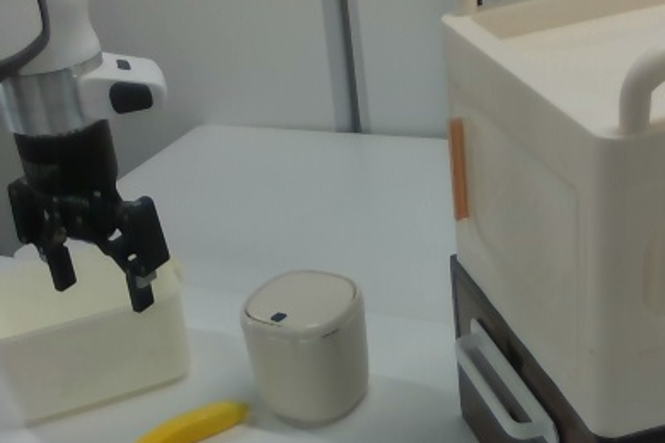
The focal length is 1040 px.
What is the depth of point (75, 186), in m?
0.821
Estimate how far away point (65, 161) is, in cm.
80.8
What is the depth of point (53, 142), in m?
0.808
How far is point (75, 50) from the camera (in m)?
0.769
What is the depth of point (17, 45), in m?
0.704
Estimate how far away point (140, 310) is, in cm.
89.1
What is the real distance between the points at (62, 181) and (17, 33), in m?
0.140
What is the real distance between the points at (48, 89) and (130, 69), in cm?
6.9
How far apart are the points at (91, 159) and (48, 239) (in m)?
0.105
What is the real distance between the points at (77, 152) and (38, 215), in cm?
12.5
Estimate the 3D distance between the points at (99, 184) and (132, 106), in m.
0.070
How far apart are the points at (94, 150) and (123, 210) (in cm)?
5.1
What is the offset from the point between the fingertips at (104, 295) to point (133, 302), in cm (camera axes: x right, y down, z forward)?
3.2, 0.8, -3.6
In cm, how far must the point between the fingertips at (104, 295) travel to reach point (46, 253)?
6.2
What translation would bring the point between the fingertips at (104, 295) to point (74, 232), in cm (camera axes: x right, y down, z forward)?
-1.7, -5.1, -4.5
